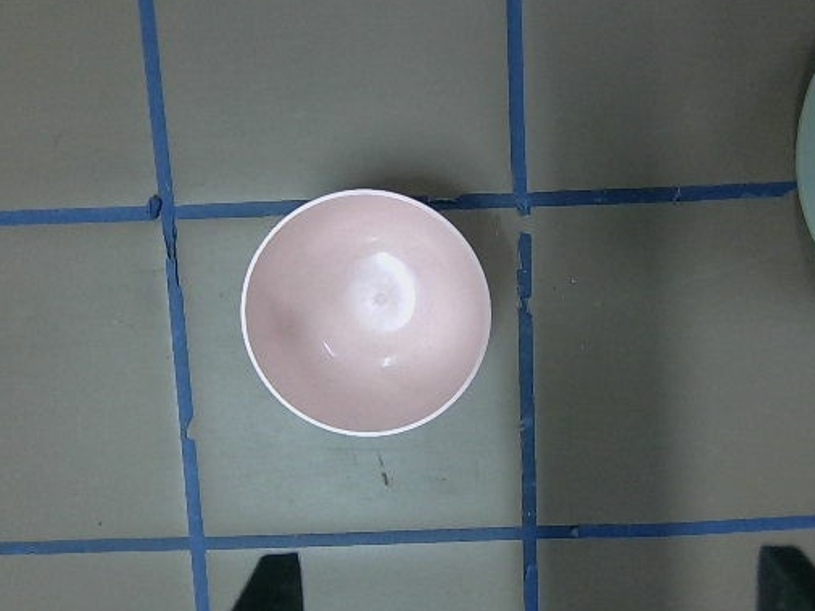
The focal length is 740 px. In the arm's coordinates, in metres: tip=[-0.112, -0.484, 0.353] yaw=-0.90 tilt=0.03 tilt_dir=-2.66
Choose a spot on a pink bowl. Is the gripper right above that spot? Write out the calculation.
Pink bowl: at (368, 299)
Where the gripper would land: (491, 333)
Gap right in the image ≈ -0.081 m
Gap up in the image ≈ 0.012 m
Image right, in the arm's axes = (cos(yaw), sin(yaw)) = (cos(-0.90), sin(-0.90)) = (0.622, -0.783)
Image up, in the arm's axes = (-sin(yaw), cos(yaw)) = (0.783, 0.622)
Move = gap right · image right + gap up · image up = -0.081 · (0.622, -0.783) + 0.012 · (0.783, 0.622) = (-0.041, 0.071) m
Target = tip + move = (-0.112, -0.484) + (-0.041, 0.071) = (-0.153, -0.413) m
Distance to move = √((-0.041)² + 0.071²) = 0.082 m
Lined up (within 0.02 m)? 0.082 ≥ 0.02, so no
